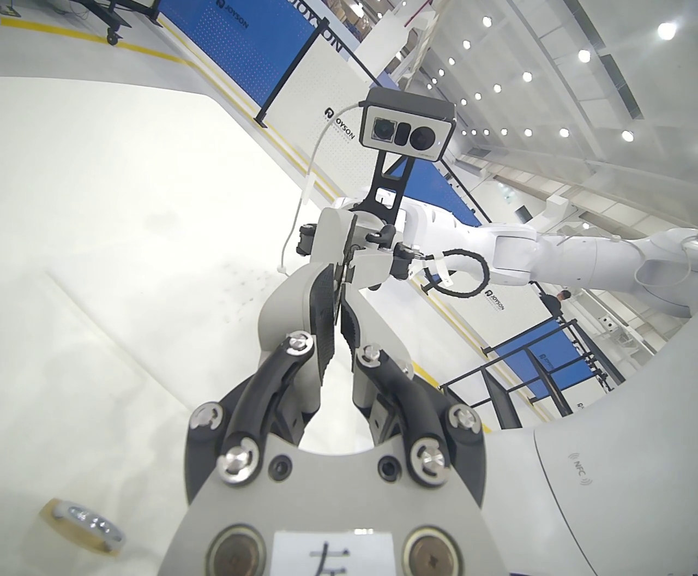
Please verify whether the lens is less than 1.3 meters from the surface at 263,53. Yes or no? no
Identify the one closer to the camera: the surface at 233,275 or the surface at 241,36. the surface at 233,275
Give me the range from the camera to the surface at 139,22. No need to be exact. 2.1 meters
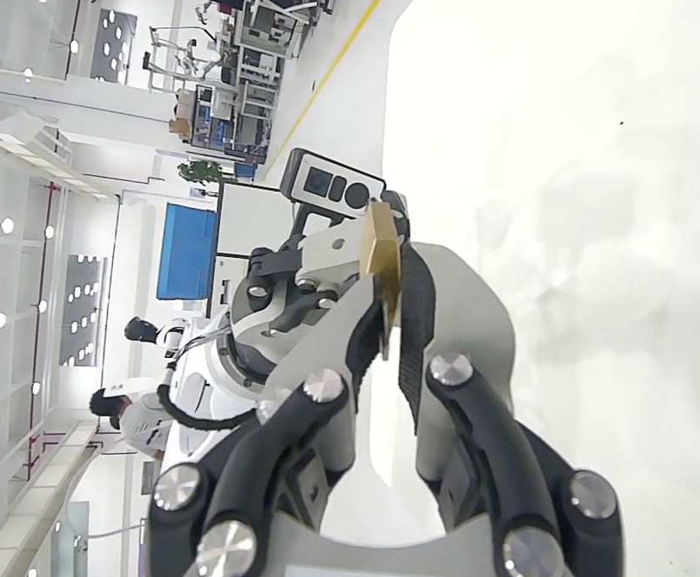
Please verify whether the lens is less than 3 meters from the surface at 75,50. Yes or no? no
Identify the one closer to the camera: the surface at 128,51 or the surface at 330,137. the surface at 330,137
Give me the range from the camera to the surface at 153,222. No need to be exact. 6.2 meters
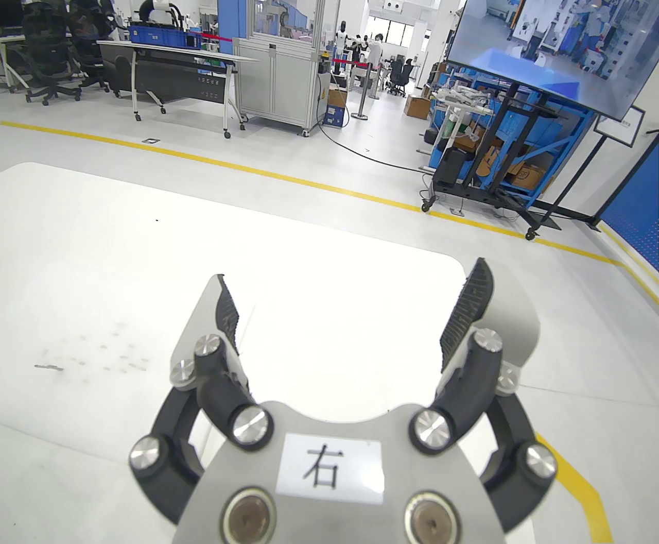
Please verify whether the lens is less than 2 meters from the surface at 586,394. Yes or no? yes
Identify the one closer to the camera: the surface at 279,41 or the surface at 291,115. the surface at 279,41
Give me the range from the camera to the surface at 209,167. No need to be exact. 2.1 meters
